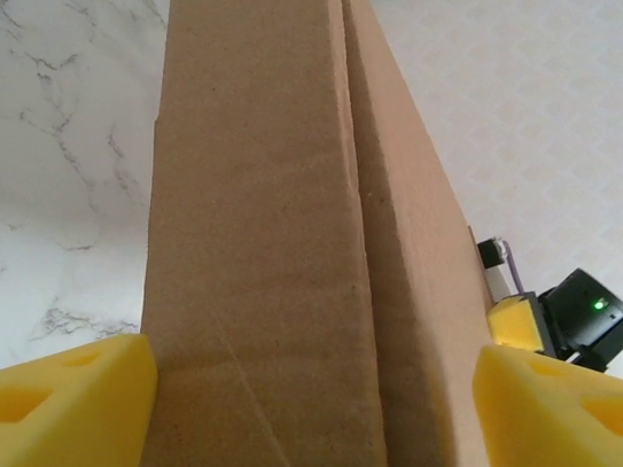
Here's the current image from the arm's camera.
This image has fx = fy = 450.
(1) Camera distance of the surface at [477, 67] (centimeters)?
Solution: Roughly 72.0 centimeters from the viewpoint.
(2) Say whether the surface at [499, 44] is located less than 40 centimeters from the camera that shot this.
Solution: no
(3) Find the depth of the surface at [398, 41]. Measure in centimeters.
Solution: The depth is 76.0 centimeters.
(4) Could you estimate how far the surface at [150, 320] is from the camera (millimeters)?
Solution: Its depth is about 97 millimeters.
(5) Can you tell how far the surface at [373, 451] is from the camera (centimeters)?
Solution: It's about 7.5 centimeters away.
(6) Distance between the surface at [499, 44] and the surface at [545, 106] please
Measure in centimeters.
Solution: Approximately 12.4 centimeters.
